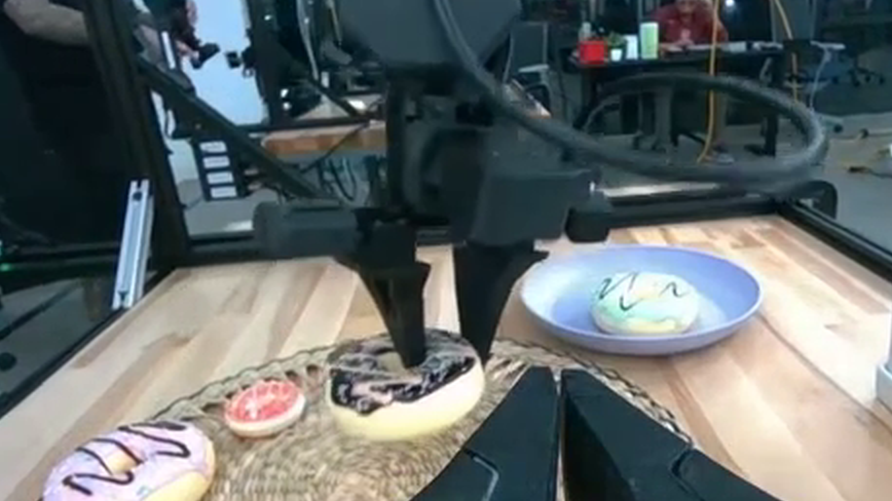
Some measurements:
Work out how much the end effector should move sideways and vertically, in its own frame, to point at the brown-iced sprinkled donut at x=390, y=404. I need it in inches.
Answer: The sideways and vertical offset from the gripper's axis to the brown-iced sprinkled donut at x=390, y=404 is 2.6 in left and 3.8 in down.
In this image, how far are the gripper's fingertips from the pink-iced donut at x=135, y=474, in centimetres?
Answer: I'd put it at 31.0 cm.
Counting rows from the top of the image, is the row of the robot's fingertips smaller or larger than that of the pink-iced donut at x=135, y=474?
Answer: The row number is smaller for the robot's fingertips.
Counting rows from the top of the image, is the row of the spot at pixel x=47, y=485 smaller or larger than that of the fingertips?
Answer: The row number is larger for the spot at pixel x=47, y=485.
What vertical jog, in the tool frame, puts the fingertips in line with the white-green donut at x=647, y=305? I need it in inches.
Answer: The gripper's vertical error to the white-green donut at x=647, y=305, expressed in its own frame, is 4.8 in down.
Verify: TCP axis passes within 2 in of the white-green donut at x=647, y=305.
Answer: Nope
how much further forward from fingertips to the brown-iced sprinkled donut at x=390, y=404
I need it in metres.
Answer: Something like 0.165 m.
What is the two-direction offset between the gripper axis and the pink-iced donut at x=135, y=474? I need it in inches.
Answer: The alignment correction needed for the pink-iced donut at x=135, y=474 in the end effector's frame is 8.1 in left and 5.8 in down.
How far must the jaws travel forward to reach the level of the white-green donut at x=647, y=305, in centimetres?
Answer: Estimated 35.2 cm.
